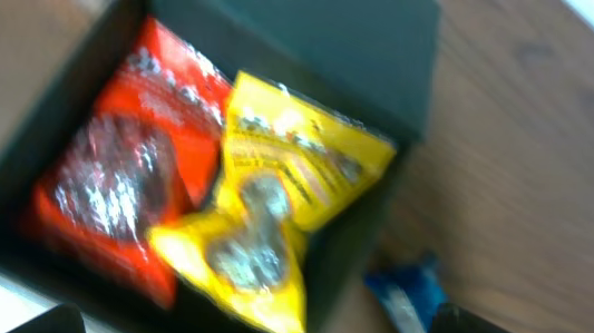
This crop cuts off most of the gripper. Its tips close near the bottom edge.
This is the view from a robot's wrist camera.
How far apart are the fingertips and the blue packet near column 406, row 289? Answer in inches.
About 8.3 in from the blue packet near column 406, row 289.
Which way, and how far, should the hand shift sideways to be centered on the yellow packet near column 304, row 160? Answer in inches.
Just about 1.3 in right.
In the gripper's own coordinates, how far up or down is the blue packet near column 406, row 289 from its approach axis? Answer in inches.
It's 4.0 in down in the gripper's frame.
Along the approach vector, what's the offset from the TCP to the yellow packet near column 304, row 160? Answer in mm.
148 mm forward.
